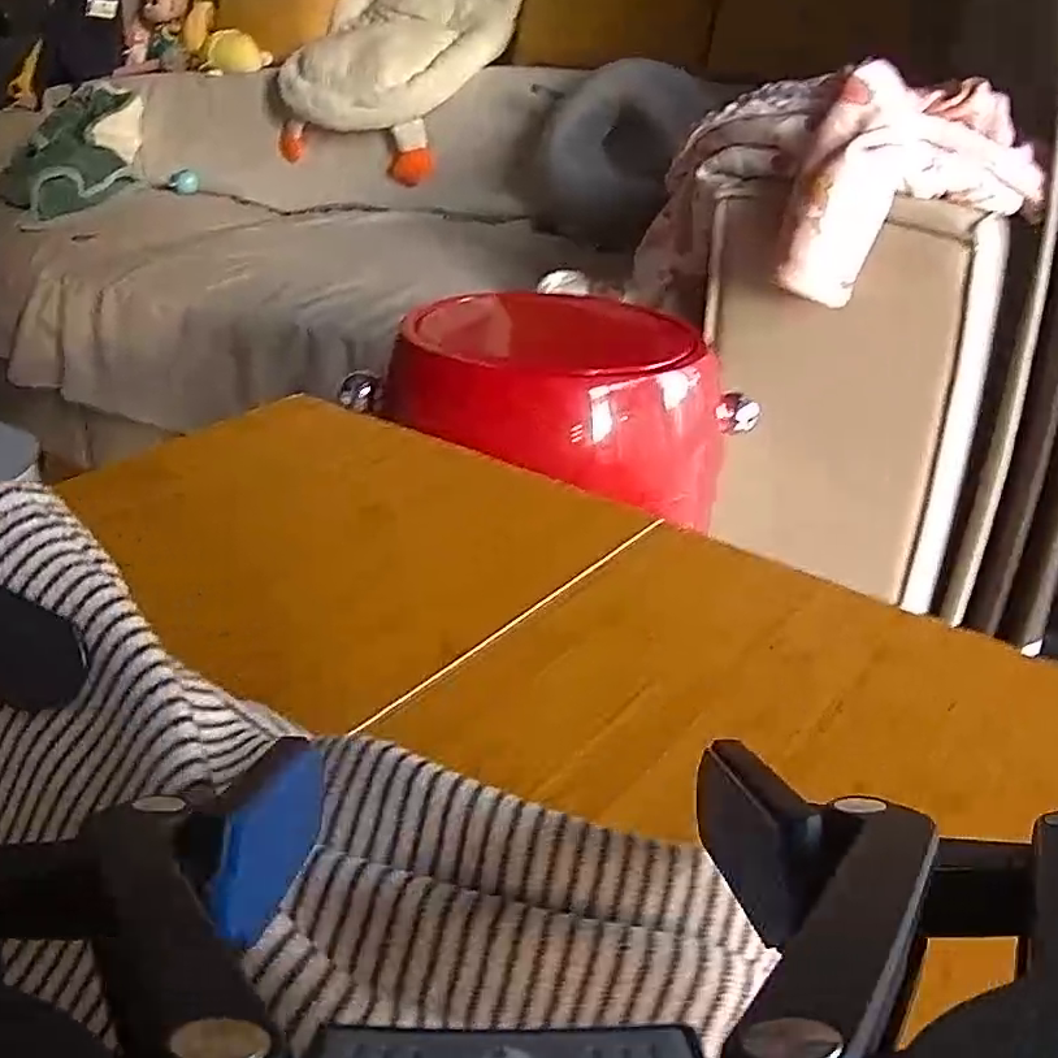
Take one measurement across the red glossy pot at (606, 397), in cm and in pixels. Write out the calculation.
True size: about 23.8 cm
Edges: (403, 323), (722, 438)
Size in the image = sqrt((722 - 403)^2 + (438 - 323)^2) = 339 px
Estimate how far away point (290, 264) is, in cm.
127.0
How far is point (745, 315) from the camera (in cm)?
82.3
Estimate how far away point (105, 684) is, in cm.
19.5
